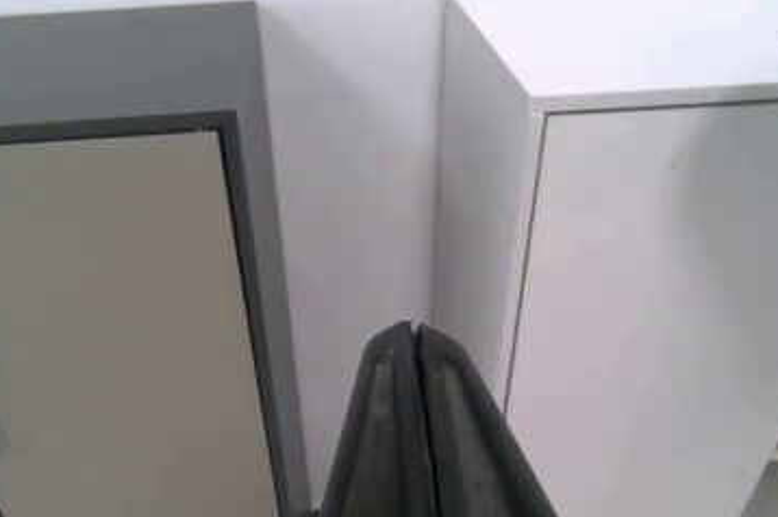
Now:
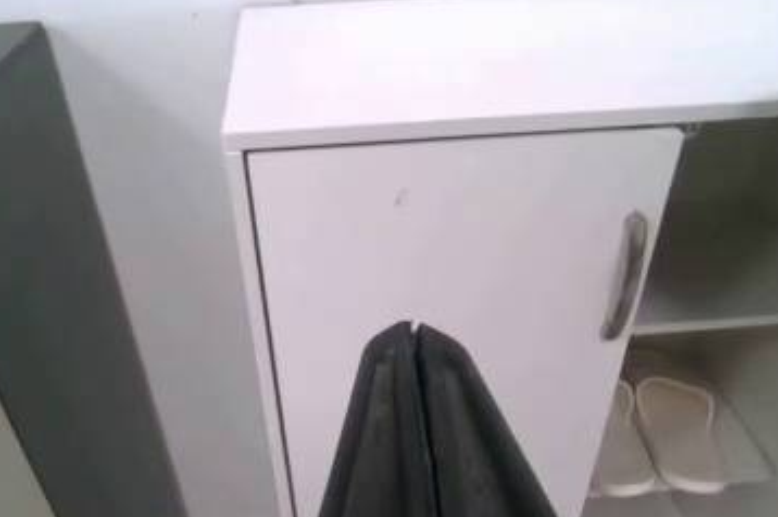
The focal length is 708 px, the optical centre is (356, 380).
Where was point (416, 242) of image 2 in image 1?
[678, 204]
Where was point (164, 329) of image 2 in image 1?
[321, 303]
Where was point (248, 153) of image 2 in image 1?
[549, 115]
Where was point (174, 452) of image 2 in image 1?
[310, 427]
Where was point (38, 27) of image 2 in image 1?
[254, 6]
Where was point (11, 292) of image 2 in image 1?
[263, 253]
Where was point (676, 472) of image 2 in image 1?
out of view
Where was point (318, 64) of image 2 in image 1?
[569, 40]
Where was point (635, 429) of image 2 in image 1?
out of view
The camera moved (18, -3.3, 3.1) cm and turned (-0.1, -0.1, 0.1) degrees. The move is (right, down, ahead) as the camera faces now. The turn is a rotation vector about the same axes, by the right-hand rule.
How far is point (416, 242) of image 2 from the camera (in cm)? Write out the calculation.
In image 1: (678, 204)
Lens distortion: small
Without the rotation = (678, 204) rotated by (0.1, 0.1, -0.1) degrees = (679, 202)
Parallax in x = 679 - 416 = 263 px
Pixels from centre = 679 - 356 = 323 px
Depth = (focal length · move right - pixels from centre · move ahead) / parallax = (708 · 18 - 323 · 3.1) / 263 = (12744 - 1001.3) / 263 = 11742.7 / 263 = 44.6 cm
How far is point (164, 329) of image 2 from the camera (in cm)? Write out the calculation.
In image 1: (321, 303)
Lens distortion: small
Without the rotation = (321, 303) rotated by (0.1, 0.1, -0.1) degrees = (322, 302)
Parallax in x = 322 - 164 = 158 px
Pixels from centre = 322 - 356 = -34 px
Depth = (focal length · move right - pixels from centre · move ahead) / parallax = (708 · 18 - (-34) · 3.1) / 158 = (12744 - (-105.4)) / 158 = 12849.4 / 158 = 81.3 cm
